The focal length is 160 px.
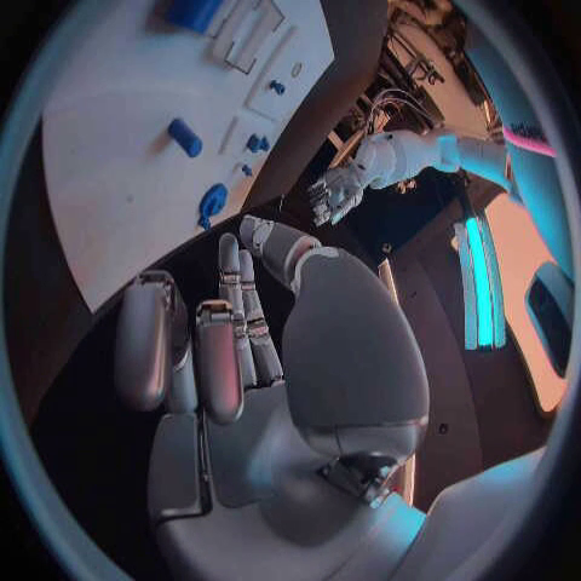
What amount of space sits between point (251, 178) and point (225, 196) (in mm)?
103

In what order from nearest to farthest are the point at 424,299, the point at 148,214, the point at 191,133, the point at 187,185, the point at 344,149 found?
the point at 191,133, the point at 148,214, the point at 187,185, the point at 344,149, the point at 424,299

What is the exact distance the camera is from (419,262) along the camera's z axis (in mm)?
2004

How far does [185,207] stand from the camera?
21.6 cm

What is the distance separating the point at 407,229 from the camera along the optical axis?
232.5cm

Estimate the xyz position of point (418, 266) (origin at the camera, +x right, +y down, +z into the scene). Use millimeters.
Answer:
(2011, -279, 2000)

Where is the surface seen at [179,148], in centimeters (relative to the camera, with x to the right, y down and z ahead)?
(-11.9, -12.7, 13.2)

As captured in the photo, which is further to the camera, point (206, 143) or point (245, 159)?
point (245, 159)

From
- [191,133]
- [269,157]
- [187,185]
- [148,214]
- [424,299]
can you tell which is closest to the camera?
[191,133]

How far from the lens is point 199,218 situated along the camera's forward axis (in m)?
0.273

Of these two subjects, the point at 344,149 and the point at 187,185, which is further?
the point at 344,149

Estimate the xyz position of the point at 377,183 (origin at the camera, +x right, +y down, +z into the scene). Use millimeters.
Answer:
(229, -215, 342)

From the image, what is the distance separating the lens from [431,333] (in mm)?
1417

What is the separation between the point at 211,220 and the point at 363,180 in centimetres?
35.3

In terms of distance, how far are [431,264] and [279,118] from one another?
259.2 cm

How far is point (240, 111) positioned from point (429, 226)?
307.3 cm

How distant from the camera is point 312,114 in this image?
0.325m

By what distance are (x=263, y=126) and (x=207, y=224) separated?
17.5 centimetres

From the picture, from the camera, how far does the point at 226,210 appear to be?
0.356 meters

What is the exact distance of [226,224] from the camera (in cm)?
40.3

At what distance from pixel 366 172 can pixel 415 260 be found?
2.593m

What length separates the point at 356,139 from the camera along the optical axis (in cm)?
117.2

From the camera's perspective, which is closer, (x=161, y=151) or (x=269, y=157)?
(x=161, y=151)
